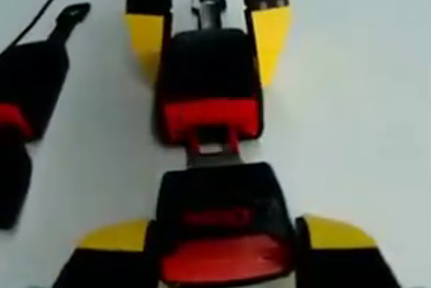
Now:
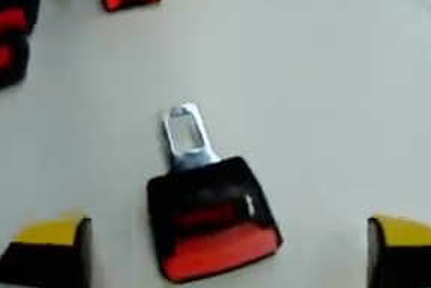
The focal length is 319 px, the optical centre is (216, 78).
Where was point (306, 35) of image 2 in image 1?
out of view
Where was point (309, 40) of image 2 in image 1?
out of view
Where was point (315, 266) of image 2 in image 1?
out of view
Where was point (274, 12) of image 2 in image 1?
[403, 202]
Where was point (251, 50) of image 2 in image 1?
out of view
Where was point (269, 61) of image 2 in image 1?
out of view
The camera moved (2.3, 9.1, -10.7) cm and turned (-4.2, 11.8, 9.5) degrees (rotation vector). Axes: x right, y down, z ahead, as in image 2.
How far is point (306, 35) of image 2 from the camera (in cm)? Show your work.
Match in image 1: out of view, so can't triangulate
Depth: about 23.6 cm
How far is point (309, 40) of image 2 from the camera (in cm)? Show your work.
Match in image 1: out of view, so can't triangulate
Depth: about 23.3 cm
